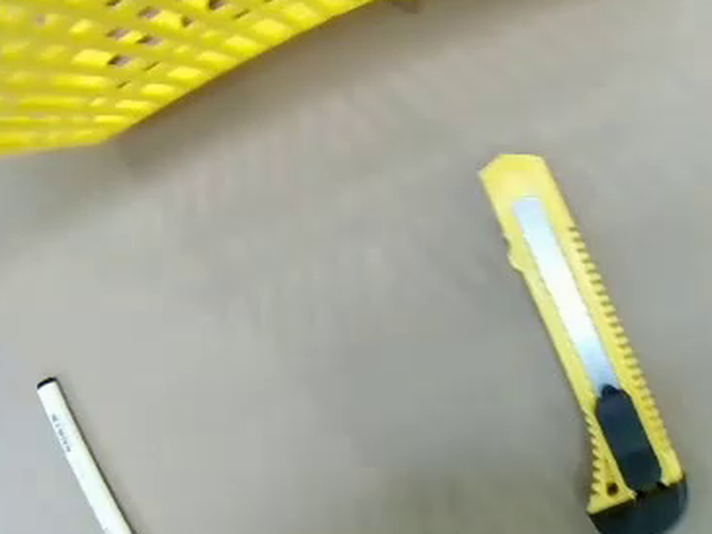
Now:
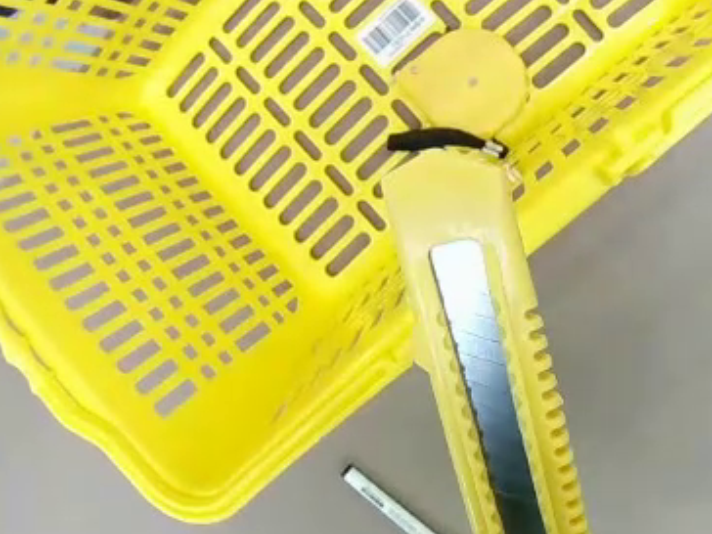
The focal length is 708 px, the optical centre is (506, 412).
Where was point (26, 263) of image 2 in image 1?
out of view
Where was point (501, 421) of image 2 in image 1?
moved
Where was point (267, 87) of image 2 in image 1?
out of view
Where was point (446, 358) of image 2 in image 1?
moved
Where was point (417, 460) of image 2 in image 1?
[129, 403]
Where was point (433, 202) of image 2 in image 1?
moved
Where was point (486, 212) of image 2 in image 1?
moved
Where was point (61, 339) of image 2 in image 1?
out of view
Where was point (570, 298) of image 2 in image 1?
[409, 231]
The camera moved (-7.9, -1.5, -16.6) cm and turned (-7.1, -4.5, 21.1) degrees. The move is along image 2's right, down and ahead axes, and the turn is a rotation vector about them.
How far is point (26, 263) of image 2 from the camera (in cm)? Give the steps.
Match in image 1: out of view, so can't triangulate
Depth ≈ 24.5 cm
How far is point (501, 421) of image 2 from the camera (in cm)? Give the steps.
Match in image 1: it moved, so can't triangulate
Depth ≈ 12.5 cm
